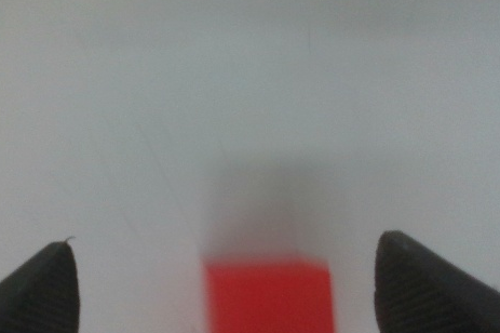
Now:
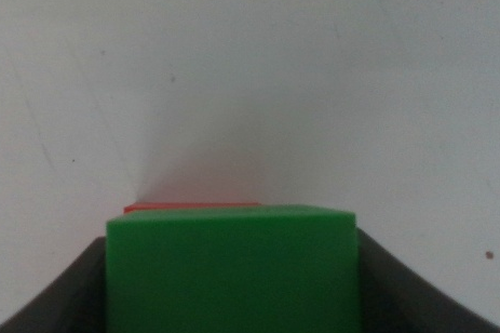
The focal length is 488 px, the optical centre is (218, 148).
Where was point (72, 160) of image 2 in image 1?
[149, 225]
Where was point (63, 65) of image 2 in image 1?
[140, 149]
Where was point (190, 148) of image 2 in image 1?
[241, 212]
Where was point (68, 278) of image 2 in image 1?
on the gripper
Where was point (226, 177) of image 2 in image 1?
[270, 235]
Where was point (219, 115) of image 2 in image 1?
[263, 185]
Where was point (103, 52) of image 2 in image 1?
[170, 138]
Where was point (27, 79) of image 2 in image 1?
[113, 161]
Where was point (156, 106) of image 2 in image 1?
[213, 179]
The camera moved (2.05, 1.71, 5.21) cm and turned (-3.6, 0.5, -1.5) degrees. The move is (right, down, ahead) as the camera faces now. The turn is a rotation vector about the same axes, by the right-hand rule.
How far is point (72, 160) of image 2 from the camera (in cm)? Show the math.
Same point in image 1: (149, 225)
Lens distortion: small
Corrected for the turn = (149, 225) rotated by (3.6, -0.5, 1.5) degrees = (144, 192)
Disparity in x = 144 - 72 = 72 px
Pixels from centre = 144 - 218 = -74 px
Depth = (focal length * move right - pixels from centre * move ahead) / disparity = (488 * 2.05 - (-74) * 5.21) / 72 = (1000.4 - (-385.54)) / 72 = 1385.94 / 72 = 19.2 cm
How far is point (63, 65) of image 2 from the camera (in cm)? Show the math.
Same point in image 1: (140, 149)
Lens distortion: small
Corrected for the turn = (140, 149) rotated by (3.6, -0.5, 1.5) degrees = (136, 116)
Disparity in x = 136 - 63 = 73 px
Pixels from centre = 136 - 218 = -82 px
Depth = (focal length * move right - pixels from centre * move ahead) / disparity = (488 * 2.05 - (-82) * 5.21) / 73 = (1000.4 - (-427.22)) / 73 = 1427.62 / 73 = 19.6 cm
